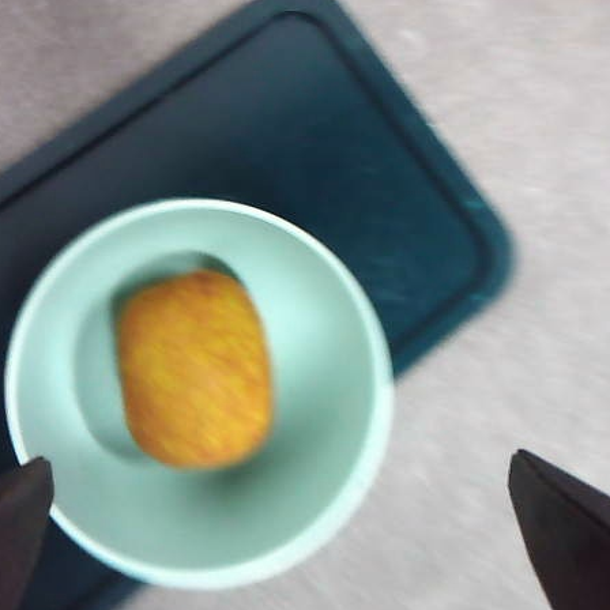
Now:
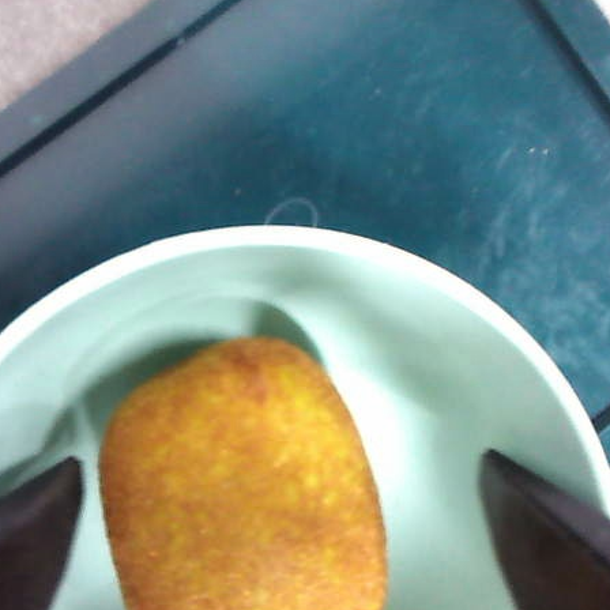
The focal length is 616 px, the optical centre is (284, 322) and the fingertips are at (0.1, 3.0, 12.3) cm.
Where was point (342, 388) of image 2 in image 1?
[254, 300]
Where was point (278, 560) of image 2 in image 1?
[209, 377]
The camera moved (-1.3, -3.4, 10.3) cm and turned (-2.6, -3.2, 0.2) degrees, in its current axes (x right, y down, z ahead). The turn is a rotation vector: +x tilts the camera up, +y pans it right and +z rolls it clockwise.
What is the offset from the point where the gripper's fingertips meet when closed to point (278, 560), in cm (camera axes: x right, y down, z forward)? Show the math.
Same point in image 1: (209, 377)
Lens distortion: small
Corrected for the turn = (209, 377) rotated by (2.6, 3.2, -0.2) degrees = (244, 349)
Shift in y = 349 - 560 = -211 px
Pixels from centre = 349 - 322 = 27 px
Depth = (focal length * move down - pixels from centre * move ahead) / shift = (616 * (-3.4) - 27 * 10.3) / (-211) = (-2094.4 - 278.1) / (-211) = -2372.5 / (-211) = 11.2 cm
Right of the camera = (x - centre x) * depth / focal length = (278 - 284) * 11.2 / 616 = -0.1 cm
Down from the camera = (y - centre y) * depth / focal length = (560 - 322) * 11.2 / 616 = 4.3 cm
Offset = (right, down, depth) - fingertips = (-0.1, 4.3, 11.2) - (0.1, 3.0, 12.3) = (-0.2, 1.3, -1.1) cm
Between the fingers? yes
